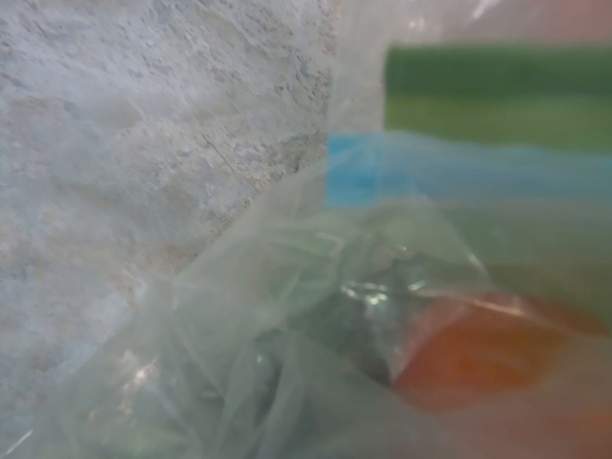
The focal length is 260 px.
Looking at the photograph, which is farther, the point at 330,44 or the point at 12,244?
the point at 330,44

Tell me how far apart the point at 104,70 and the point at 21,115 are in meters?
0.03

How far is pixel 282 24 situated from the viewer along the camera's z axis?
10.3cm

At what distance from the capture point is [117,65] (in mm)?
86

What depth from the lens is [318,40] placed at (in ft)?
0.35

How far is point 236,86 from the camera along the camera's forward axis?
0.10 meters

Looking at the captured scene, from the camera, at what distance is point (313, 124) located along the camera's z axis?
10.6 centimetres

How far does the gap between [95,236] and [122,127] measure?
3.7 cm

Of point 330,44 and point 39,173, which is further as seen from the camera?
point 330,44

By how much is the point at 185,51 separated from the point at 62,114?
0.05 meters

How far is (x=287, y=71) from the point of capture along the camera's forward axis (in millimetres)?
103

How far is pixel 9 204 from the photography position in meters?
0.08

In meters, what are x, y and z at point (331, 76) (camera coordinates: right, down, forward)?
(0.010, -0.059, 0.108)

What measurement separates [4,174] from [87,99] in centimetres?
3.5

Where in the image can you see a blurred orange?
[476,358]

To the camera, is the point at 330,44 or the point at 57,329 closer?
the point at 57,329

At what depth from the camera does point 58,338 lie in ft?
0.26

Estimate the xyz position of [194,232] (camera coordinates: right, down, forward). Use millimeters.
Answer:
(-42, 1, 92)
